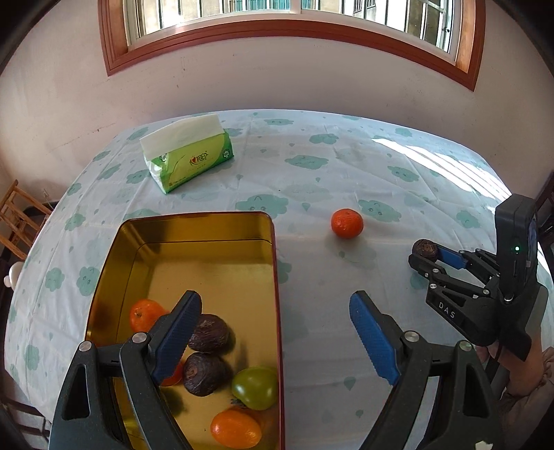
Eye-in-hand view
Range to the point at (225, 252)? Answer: 23 cm or so.
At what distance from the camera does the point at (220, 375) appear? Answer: Estimated at 14 cm.
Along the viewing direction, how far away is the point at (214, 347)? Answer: 15 cm or so.
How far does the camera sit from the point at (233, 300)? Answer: 20 cm or so.
